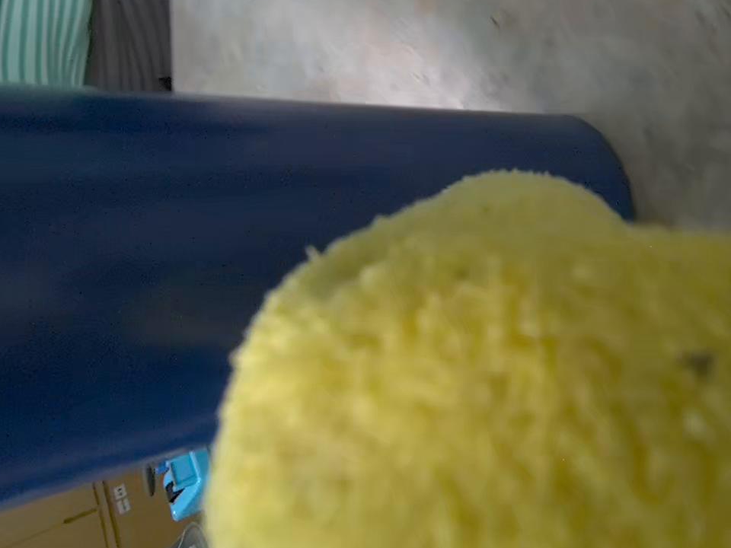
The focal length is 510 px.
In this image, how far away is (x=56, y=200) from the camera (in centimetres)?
9.9

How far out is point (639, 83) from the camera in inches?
5.03

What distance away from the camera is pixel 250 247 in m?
0.10

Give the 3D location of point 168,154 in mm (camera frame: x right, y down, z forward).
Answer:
(-35, -21, 106)

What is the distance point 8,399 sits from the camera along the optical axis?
9.9 centimetres

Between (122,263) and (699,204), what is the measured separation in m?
0.13

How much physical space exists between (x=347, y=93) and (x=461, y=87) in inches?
3.72

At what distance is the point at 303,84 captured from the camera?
1.053 feet

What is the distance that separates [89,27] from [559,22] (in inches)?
22.65

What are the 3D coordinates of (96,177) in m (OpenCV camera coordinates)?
(-0.044, -0.016, 0.101)

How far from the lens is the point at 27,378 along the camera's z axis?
0.10 metres

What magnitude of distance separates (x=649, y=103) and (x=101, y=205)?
12.9 cm

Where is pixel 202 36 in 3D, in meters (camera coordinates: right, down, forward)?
(-0.136, -0.194, 0.475)

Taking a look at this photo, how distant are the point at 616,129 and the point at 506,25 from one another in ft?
0.19

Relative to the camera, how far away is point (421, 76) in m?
0.22

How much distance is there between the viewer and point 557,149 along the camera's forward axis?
0.418 ft

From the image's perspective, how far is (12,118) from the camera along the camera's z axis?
0.10 meters

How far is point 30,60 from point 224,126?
584 millimetres
